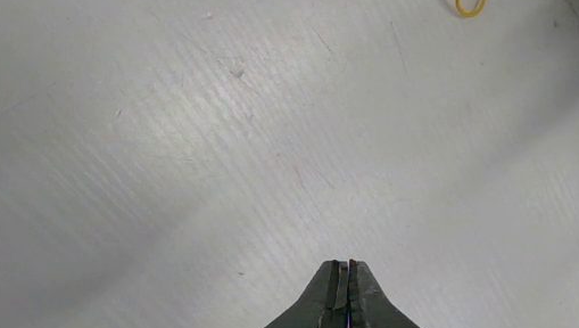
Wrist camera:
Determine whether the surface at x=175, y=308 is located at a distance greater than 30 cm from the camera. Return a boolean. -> False
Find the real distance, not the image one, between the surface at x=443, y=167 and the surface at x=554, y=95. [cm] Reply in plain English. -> Roughly 8.7 cm in a straight line.
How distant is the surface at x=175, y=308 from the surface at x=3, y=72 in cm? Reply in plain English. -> Best guess: 10.3 cm.
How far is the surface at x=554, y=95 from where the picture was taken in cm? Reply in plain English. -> 26.8 cm or so.
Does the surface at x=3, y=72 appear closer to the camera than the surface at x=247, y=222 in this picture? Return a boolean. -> True
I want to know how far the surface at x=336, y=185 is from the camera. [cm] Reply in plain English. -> Roughly 22.4 cm from the viewpoint.
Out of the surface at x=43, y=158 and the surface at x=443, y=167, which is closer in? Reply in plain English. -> The surface at x=43, y=158 sits closer.
